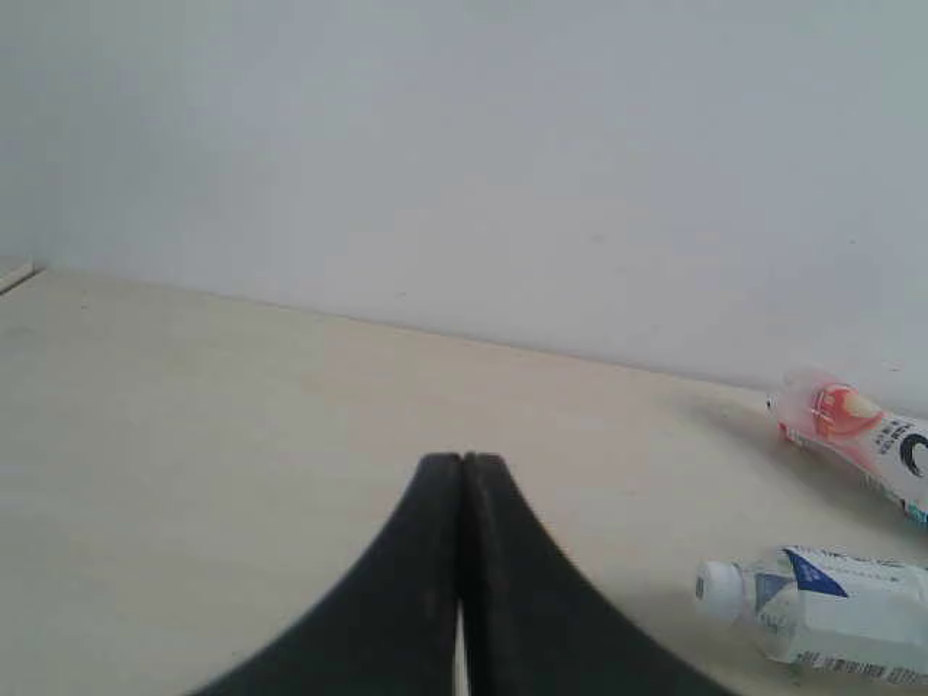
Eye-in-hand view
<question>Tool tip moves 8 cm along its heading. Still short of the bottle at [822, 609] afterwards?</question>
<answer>Yes</answer>
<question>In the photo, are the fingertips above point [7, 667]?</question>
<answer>Yes.</answer>
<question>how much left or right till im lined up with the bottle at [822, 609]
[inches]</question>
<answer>Lining my fingers up with the bottle at [822, 609] takes a sideways move of 7.2 in right.</answer>
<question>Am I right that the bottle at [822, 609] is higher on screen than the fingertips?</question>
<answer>No.</answer>
